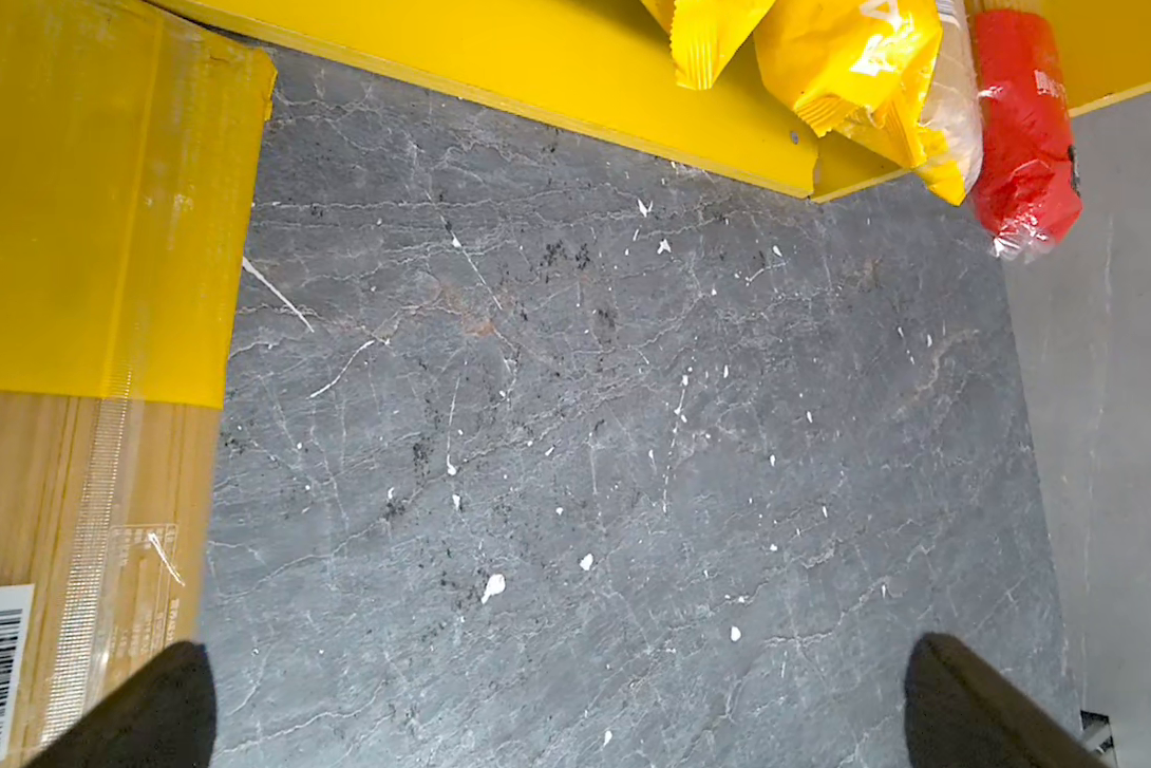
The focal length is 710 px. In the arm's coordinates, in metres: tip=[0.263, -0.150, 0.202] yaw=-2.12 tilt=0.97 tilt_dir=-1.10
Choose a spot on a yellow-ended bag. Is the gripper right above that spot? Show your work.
Yellow-ended bag: at (65, 293)
Where the gripper would land: (210, 594)
Gap right in the image ~ -0.057 m
Gap up in the image ~ 0.081 m
Image right, in the arm's axes = (cos(yaw), sin(yaw)) = (cos(-2.12), sin(-2.12)) = (-0.522, -0.853)
Image up, in the arm's axes = (-sin(yaw), cos(yaw)) = (0.853, -0.522)
Move = gap right * image right + gap up * image up = -0.057 * (-0.522, -0.853) + 0.081 * (0.853, -0.522) = (0.099, 0.006) m
New position = tip + move = (0.263, -0.150) + (0.099, 0.006) = (0.362, -0.144) m
Distance to move = sqrt(0.099**2 + 0.006**2) = 0.099 m
Lined up (within 0.02 m)? 0.099 >= 0.02, so no
